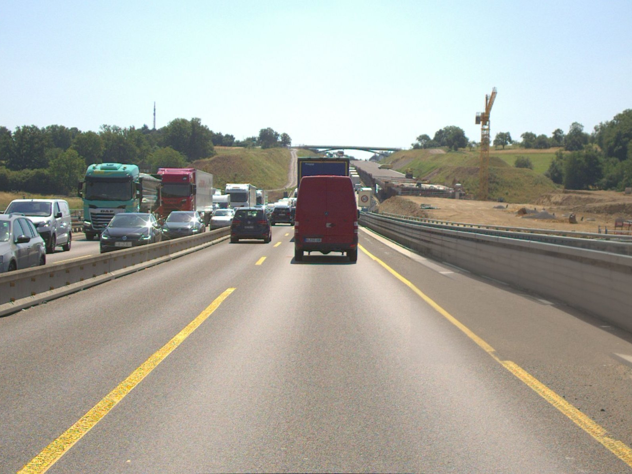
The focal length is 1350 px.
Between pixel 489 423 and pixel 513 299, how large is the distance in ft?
43.5

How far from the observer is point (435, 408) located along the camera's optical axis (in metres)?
10.9

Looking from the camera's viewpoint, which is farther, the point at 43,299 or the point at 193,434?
the point at 43,299

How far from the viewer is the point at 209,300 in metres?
23.1

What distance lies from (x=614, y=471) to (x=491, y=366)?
5526mm

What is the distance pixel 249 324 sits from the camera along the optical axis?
60.1 feet

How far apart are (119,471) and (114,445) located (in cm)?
91

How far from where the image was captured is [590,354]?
49.2 ft

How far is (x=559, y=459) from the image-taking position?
859cm

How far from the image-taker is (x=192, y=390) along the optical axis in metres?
11.7

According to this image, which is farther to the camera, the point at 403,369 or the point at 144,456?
the point at 403,369

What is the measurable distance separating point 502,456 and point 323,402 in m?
2.54

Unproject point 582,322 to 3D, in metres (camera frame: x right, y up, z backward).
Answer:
(3.65, -1.16, -18.60)

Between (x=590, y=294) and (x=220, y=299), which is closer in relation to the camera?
(x=590, y=294)

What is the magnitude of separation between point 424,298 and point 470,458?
51.8 feet

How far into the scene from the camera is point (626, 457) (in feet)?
28.8

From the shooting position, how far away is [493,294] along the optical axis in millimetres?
25380

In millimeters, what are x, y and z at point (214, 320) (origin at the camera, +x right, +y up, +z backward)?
(-1425, -1164, -18921)

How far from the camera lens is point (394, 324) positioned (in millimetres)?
18630

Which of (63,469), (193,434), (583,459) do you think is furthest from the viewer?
(193,434)

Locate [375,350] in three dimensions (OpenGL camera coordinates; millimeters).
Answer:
(661, -1260, -15188)

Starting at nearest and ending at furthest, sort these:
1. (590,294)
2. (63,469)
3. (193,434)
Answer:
(63,469)
(193,434)
(590,294)

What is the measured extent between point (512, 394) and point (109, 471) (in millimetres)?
4620
